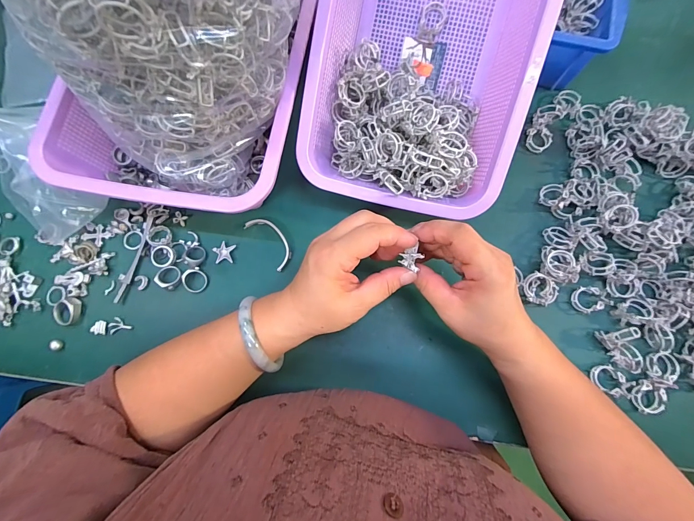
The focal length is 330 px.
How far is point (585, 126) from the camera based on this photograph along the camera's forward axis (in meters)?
0.369

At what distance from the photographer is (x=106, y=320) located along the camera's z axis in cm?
33.4

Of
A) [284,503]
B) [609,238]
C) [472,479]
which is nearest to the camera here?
[284,503]

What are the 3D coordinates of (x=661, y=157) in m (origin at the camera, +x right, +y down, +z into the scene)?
(0.341, -0.112, 0.353)

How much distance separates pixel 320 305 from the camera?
0.243 metres

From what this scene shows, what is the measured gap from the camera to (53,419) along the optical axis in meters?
0.228

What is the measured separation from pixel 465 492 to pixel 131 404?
248mm

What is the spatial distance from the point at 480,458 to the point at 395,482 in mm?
88

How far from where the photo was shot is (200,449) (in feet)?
0.744

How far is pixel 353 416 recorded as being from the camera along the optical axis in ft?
0.884

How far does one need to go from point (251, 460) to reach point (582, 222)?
371 mm

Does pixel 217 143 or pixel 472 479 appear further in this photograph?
pixel 217 143

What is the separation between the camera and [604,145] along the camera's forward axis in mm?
351

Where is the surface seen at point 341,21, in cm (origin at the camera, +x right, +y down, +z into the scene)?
(-0.5, -22.6, 30.9)

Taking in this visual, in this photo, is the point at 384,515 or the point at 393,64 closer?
the point at 384,515

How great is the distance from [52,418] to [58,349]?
131mm

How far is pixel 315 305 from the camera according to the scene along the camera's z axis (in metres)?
0.244

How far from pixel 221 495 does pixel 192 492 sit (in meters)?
0.021

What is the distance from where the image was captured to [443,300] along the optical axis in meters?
0.260

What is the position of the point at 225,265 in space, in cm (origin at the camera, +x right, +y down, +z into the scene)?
(-13.0, 0.5, 35.0)

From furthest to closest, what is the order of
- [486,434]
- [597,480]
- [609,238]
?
1. [609,238]
2. [486,434]
3. [597,480]

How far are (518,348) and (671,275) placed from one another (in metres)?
0.218
